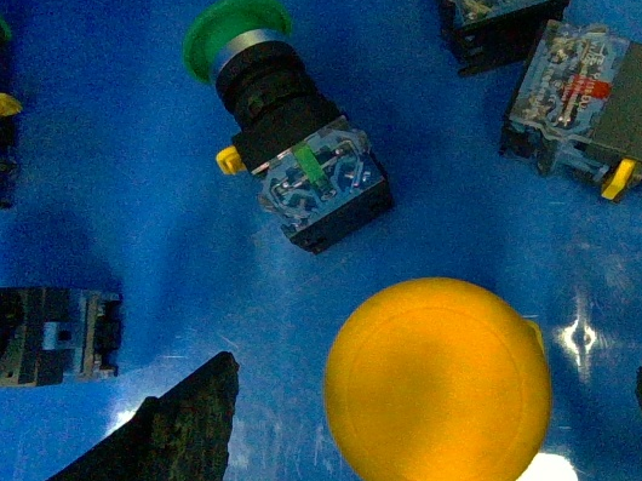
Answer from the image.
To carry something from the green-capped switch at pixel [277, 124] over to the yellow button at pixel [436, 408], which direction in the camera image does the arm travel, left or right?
Right
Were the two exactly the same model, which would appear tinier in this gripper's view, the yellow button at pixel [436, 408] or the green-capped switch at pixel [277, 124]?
The green-capped switch
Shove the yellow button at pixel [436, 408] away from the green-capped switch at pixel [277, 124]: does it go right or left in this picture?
Right
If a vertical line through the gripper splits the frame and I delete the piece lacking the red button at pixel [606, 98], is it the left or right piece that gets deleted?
Left
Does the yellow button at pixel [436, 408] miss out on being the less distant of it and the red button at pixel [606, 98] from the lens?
No
